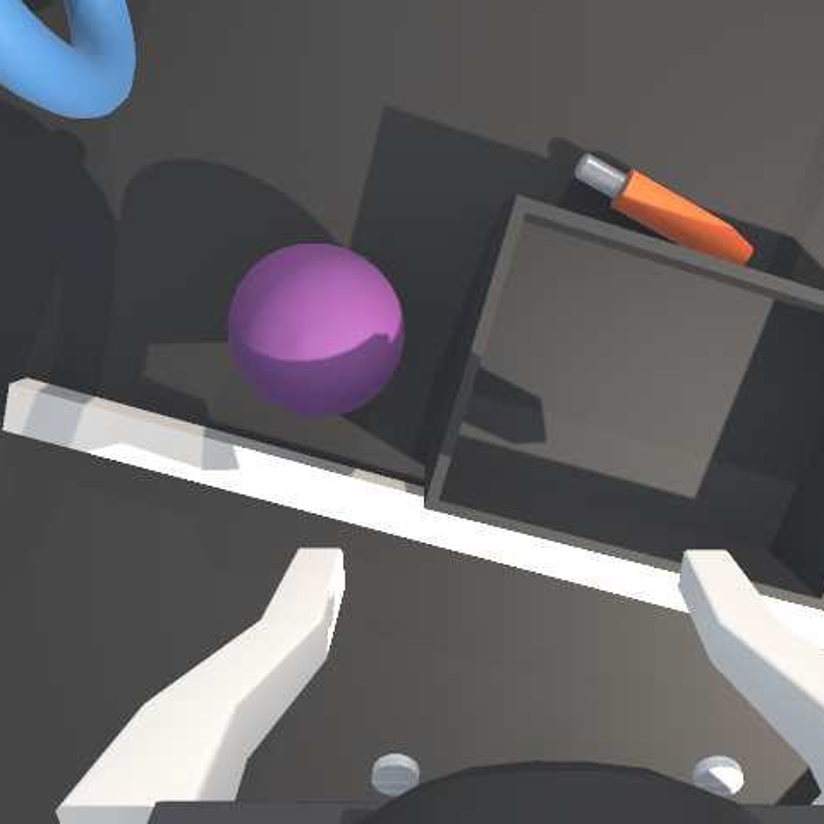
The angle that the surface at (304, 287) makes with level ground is 35°.
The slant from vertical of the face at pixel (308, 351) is 83°.
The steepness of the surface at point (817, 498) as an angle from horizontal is 90°.
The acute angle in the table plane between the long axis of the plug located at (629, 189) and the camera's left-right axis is 26°.
